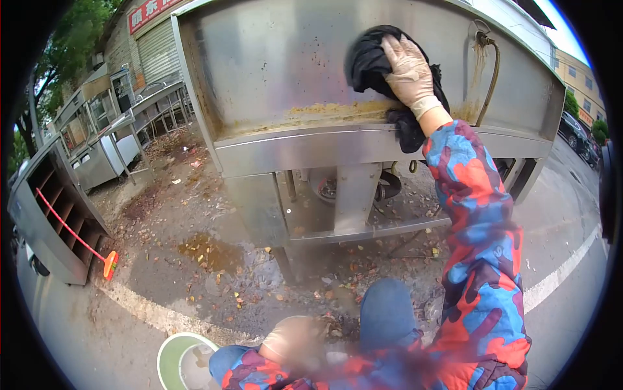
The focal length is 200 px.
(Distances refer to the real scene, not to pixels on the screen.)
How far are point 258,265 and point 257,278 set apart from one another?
76 mm

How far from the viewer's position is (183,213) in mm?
1363

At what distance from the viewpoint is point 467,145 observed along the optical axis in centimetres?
23.3

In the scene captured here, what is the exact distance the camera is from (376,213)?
1.222 metres

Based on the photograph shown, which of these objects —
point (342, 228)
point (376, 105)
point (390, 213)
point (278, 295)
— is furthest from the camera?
point (390, 213)

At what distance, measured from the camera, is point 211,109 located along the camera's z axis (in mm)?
357

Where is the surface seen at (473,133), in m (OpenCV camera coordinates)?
(0.260, -0.097, 0.228)

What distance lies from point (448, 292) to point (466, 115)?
440 millimetres

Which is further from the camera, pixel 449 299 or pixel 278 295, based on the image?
pixel 278 295

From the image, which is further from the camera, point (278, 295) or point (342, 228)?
point (278, 295)

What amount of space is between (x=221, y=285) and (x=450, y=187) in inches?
43.40

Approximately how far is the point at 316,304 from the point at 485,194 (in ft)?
2.806

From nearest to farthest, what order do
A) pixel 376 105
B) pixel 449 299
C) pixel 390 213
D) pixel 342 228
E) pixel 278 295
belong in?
pixel 449 299, pixel 376 105, pixel 342 228, pixel 278 295, pixel 390 213

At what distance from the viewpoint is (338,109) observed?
1.241 feet

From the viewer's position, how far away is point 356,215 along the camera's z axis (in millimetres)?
574

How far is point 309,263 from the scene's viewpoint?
1008 millimetres

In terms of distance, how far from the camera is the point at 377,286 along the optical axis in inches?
20.52

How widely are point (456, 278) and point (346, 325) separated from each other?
75.0 centimetres

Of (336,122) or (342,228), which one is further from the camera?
(342,228)

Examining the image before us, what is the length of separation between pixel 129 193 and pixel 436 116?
279.0 cm

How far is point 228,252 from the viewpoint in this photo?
1.085 metres

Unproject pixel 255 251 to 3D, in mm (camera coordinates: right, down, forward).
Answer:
(-325, 338, 1084)

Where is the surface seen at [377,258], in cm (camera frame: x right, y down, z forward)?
(36.4, 35.4, 100.0)
